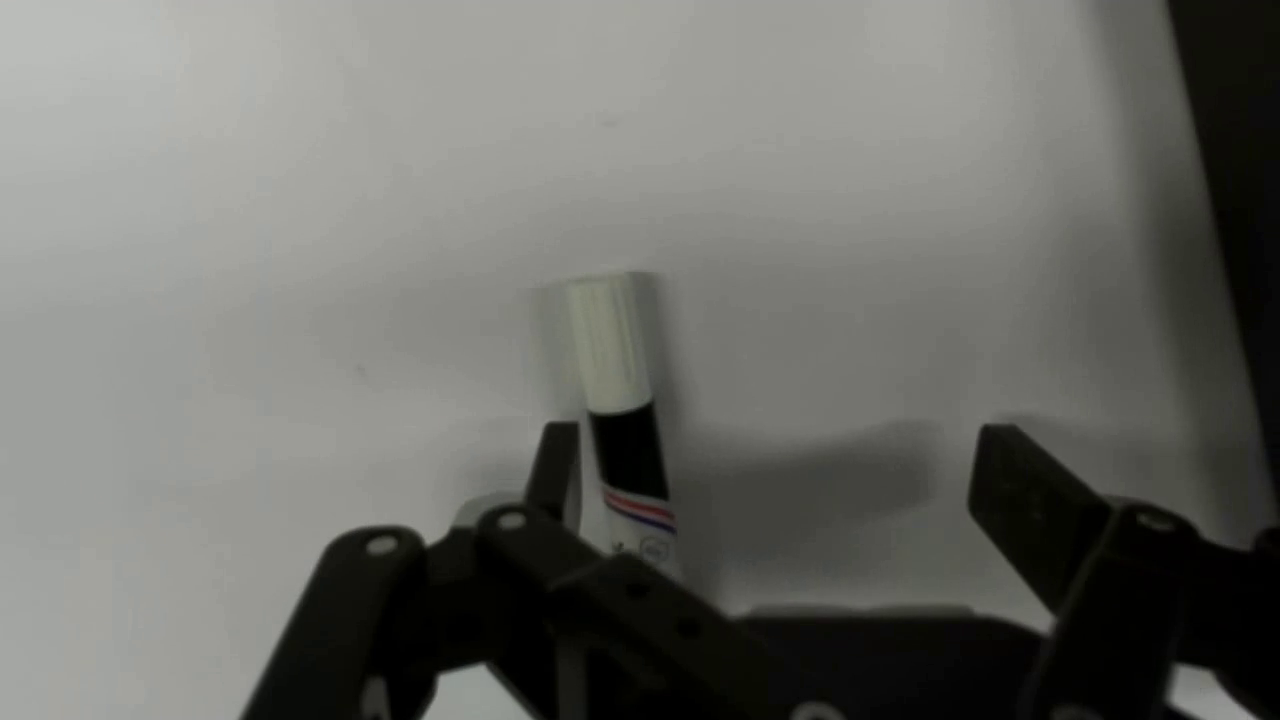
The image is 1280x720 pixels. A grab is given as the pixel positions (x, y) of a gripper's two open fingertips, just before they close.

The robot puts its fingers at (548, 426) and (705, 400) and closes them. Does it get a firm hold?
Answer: Yes

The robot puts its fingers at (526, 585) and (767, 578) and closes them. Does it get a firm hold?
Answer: No

